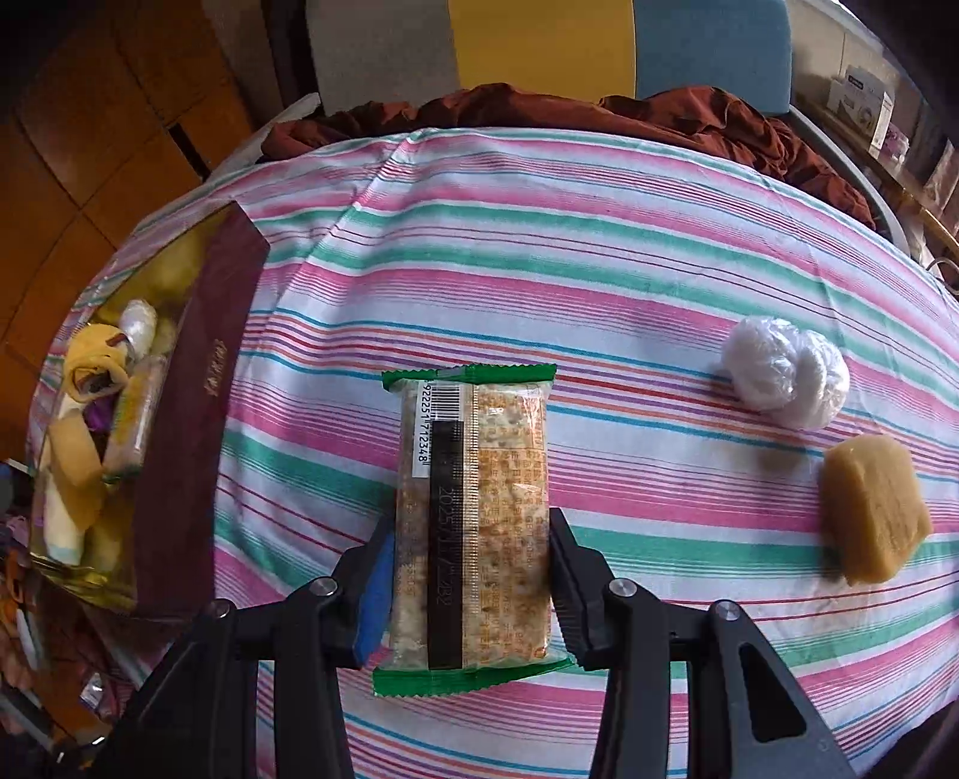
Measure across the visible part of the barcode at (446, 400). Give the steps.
Physical span ≈ 1.2 cm
Endpoints: (446, 382), (446, 420)
Apparent span = 420 - 382 = 38 px
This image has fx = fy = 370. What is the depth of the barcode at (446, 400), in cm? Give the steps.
Distance from the camera = focal length × physical span / apparent span = 370 × 1.2 / 38 = 11.7 cm
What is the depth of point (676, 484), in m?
0.13
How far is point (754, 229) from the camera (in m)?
0.18
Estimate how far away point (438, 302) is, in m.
0.18
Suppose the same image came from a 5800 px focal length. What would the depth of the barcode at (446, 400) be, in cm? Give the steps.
Distance from the camera = focal length × physical span / apparent span = 5800 × 1.2 / 38 = 183.2 cm
